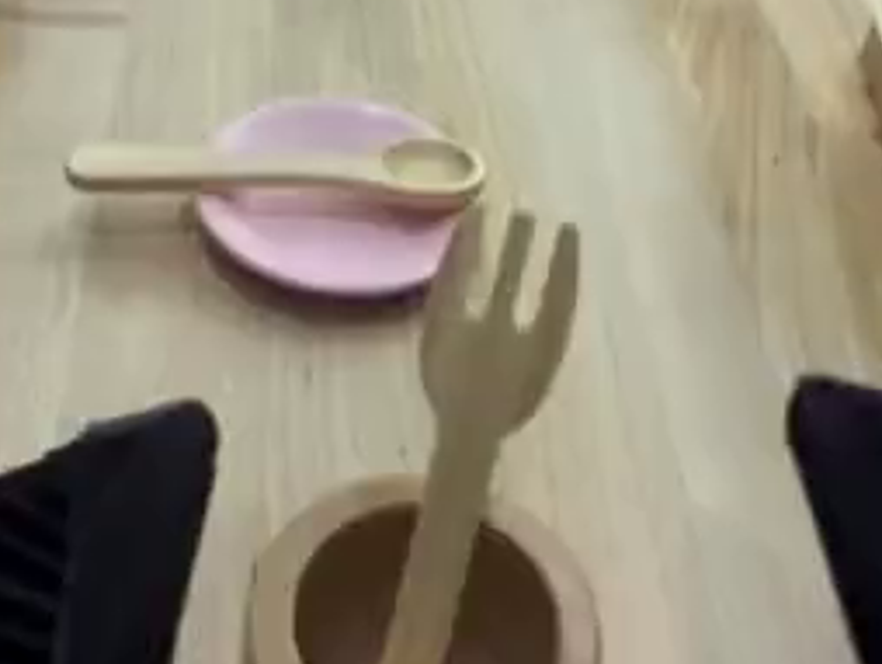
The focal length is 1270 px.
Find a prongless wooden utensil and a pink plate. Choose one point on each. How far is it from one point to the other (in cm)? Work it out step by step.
Prongless wooden utensil: pixel (421, 175), depth: about 34.8 cm
Pink plate: pixel (328, 245), depth: about 33.6 cm
Gap in the image plane: about 3.1 cm
Depth gap = 34.8 - 33.6 = 1.2 cm
Total distance = sqrt(gap in the image plane^2 + depth gap^2) = sqrt(3.1^2 + 1.2^2) = 3.3 cm
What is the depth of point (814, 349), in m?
0.352
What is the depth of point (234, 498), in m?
0.284
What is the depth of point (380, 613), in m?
0.229
